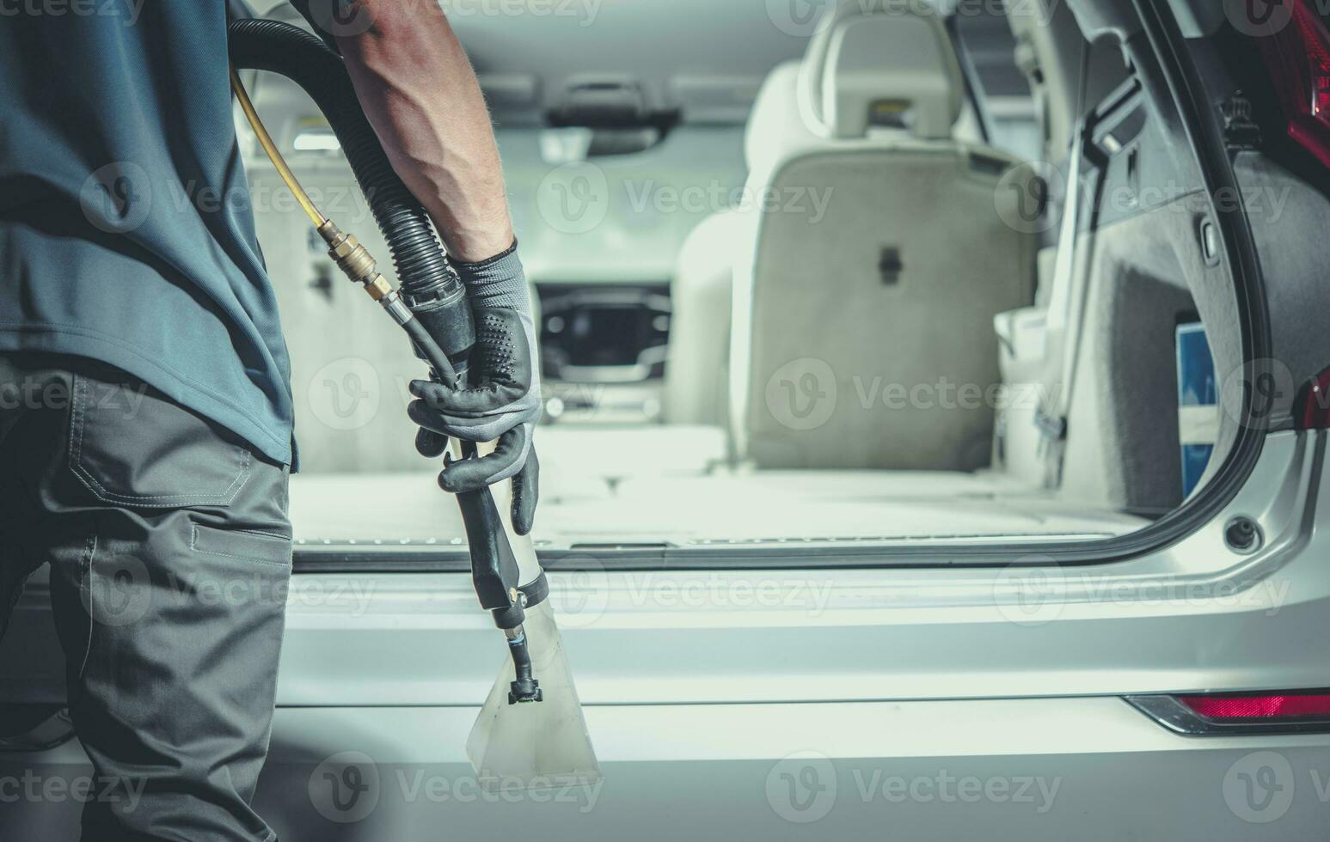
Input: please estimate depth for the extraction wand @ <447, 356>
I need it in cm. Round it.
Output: 96 centimeters.
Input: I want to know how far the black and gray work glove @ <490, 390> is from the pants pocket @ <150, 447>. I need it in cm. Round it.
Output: 24 centimeters.
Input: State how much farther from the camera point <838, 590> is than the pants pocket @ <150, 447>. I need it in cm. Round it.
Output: 19 centimeters.
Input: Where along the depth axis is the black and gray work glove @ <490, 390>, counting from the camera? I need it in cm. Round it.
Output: 95 centimeters.
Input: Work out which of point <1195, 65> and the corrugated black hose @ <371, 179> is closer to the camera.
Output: The corrugated black hose @ <371, 179>.
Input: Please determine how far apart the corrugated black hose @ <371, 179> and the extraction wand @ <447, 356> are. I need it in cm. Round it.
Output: 15 centimeters.
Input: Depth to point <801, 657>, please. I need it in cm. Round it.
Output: 103 centimeters.
